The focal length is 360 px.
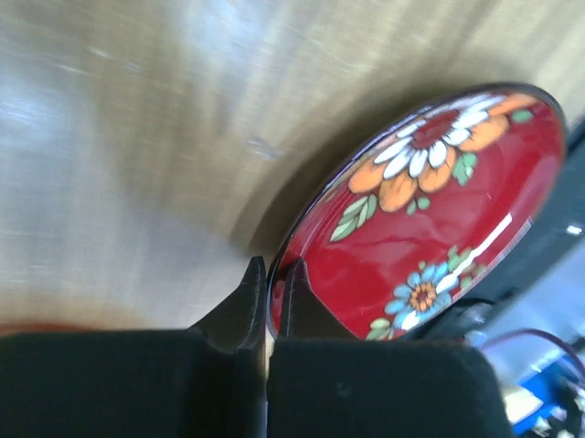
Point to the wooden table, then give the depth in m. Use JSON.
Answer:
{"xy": [137, 137], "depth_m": 0.102}

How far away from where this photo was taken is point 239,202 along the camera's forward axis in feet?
0.435

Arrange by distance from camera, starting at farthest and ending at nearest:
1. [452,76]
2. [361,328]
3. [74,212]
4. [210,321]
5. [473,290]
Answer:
[473,290]
[361,328]
[452,76]
[74,212]
[210,321]

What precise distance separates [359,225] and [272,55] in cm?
7.9

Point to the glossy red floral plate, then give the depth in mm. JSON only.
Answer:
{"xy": [430, 210], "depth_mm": 169}

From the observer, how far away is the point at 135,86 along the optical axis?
0.093 m

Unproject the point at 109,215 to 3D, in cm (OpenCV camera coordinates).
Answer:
(-6.0, -0.2, 11.5)

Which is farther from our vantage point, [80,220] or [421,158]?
[421,158]

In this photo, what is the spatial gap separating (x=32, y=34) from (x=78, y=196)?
0.045 meters

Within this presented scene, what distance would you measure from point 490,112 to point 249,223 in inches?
3.94

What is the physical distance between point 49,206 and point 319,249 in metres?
0.095

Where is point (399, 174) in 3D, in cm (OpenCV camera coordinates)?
(4.2, -1.9, 14.2)

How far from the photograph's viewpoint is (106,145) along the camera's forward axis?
0.329ft

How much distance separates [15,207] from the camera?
0.332ft

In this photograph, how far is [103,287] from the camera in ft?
0.439

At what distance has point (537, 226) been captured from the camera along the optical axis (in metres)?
0.251

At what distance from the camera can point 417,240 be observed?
181mm

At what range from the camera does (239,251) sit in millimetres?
150

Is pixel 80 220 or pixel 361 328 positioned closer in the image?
pixel 80 220
